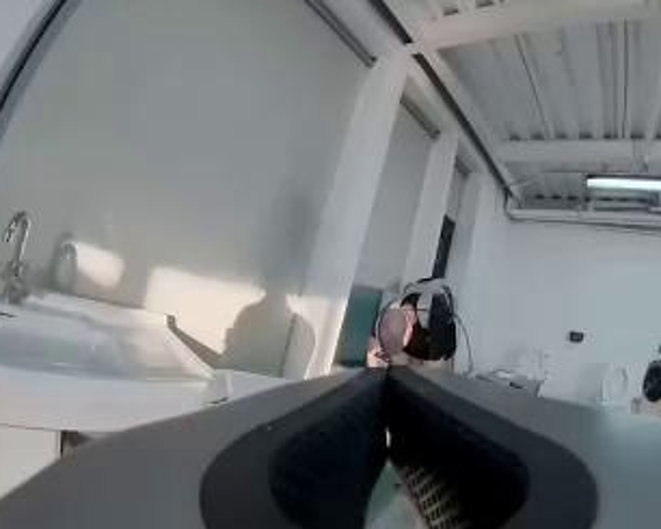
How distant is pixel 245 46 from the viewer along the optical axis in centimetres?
119.6

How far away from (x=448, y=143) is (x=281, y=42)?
1.535 metres

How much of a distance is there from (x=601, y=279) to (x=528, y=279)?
32.73 inches

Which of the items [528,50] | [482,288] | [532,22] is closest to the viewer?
[532,22]

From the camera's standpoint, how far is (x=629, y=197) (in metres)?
2.528

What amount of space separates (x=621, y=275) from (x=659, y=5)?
9.541ft

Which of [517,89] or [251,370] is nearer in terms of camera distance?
[251,370]

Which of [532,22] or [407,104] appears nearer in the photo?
[532,22]

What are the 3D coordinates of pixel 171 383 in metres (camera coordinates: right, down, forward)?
(-0.326, 0.245, 0.643)

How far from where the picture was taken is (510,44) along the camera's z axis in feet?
4.958

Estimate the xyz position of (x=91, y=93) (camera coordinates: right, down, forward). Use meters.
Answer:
(-0.792, -0.515, 0.866)

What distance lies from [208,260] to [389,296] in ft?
4.333

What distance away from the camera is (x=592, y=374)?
2685 millimetres

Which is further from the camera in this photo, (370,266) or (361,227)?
(370,266)

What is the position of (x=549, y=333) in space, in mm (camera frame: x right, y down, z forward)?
(2362, 831, 3076)

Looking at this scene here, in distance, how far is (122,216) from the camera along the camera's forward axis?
103.4 centimetres

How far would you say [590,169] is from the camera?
2.476 metres

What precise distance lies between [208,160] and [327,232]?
0.682 m

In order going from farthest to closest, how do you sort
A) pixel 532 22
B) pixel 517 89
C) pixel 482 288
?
1. pixel 482 288
2. pixel 517 89
3. pixel 532 22

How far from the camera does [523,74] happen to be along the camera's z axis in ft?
5.646

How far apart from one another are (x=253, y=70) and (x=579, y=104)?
224.2cm

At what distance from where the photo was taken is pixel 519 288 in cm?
338.6

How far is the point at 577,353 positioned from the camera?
2845mm
